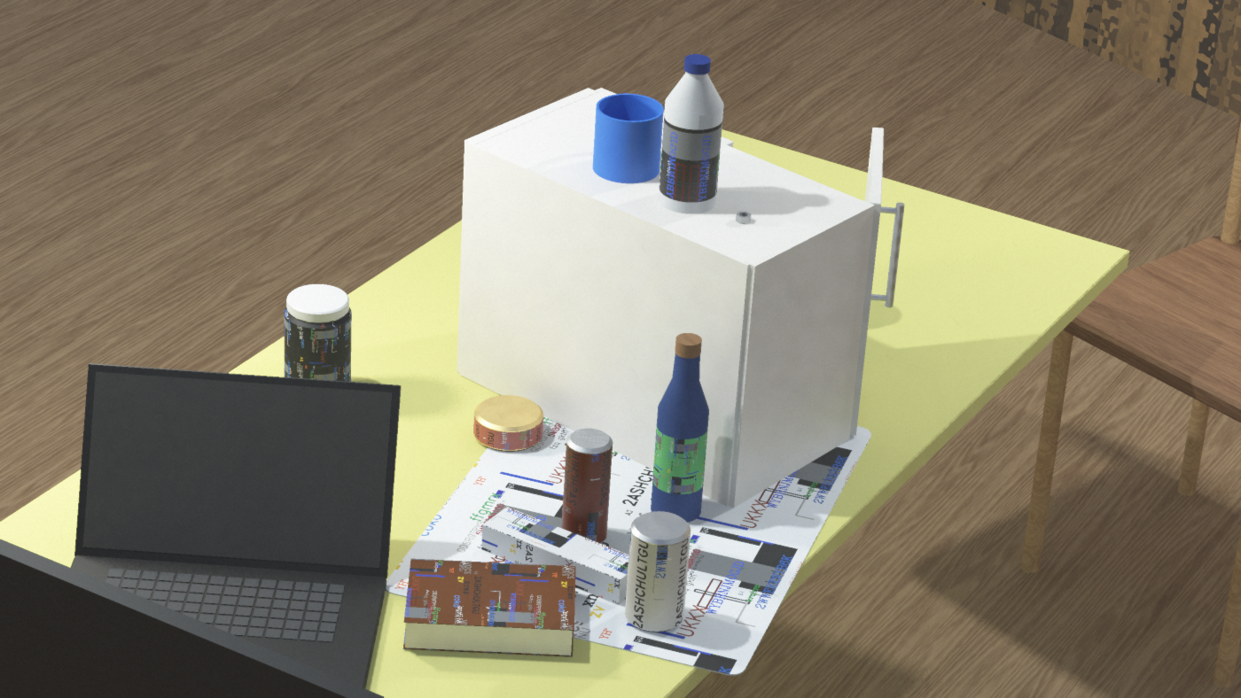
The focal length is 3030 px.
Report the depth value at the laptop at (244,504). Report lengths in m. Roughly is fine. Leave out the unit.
3.4
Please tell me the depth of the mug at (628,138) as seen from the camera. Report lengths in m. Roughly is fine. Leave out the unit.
3.6
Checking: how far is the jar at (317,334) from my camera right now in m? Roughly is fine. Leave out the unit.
3.7
